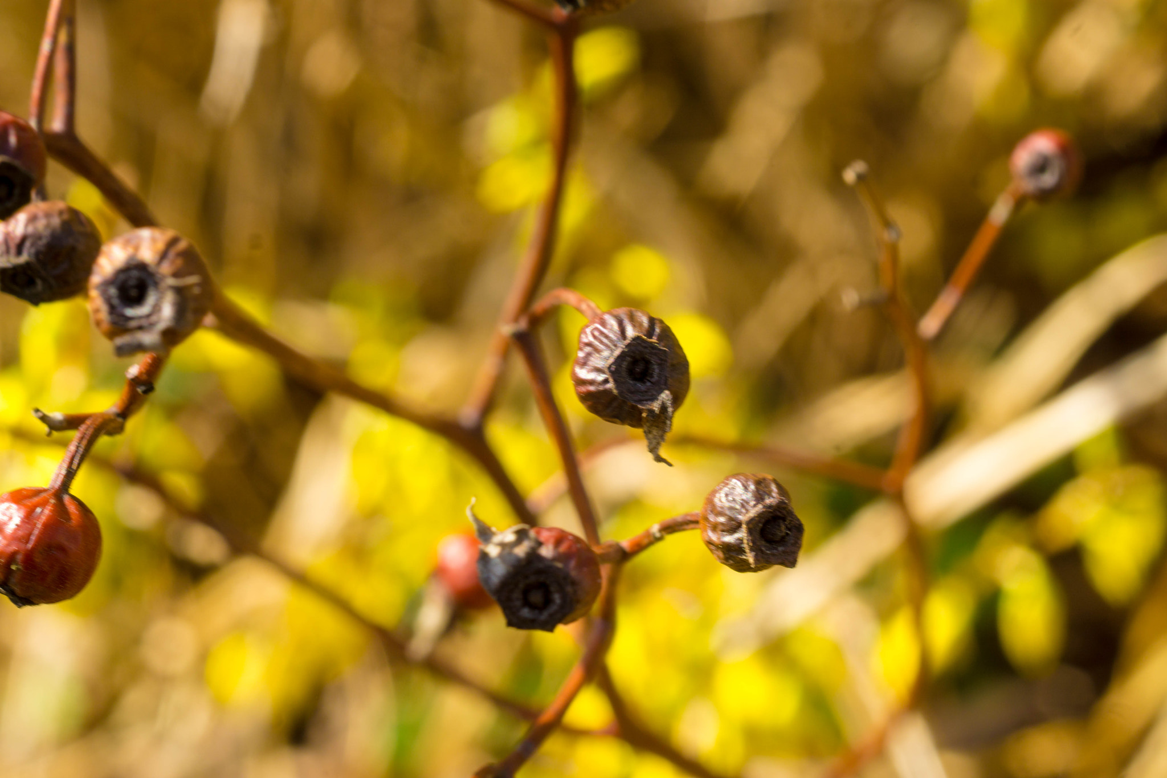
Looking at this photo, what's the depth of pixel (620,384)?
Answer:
8.6 cm
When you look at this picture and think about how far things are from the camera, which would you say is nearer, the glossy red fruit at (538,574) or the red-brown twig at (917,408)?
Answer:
The glossy red fruit
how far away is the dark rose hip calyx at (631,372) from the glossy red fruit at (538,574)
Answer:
1.5 cm
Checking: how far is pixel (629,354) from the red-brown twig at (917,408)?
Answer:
5.5 cm
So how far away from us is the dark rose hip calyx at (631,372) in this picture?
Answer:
8.6 cm
